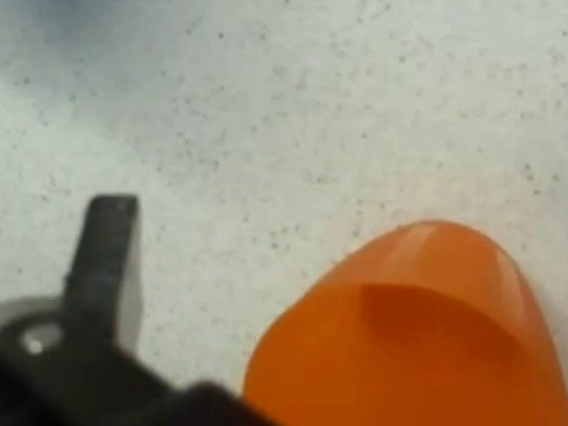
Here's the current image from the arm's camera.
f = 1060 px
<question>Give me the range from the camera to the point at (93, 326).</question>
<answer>Maybe 12.3 cm.</answer>
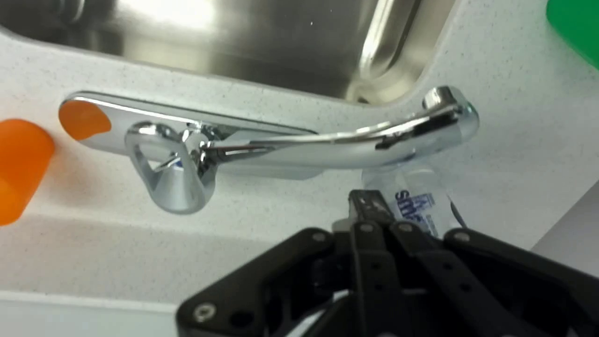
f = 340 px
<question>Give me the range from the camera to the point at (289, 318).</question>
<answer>Maybe 11.0 cm.</answer>
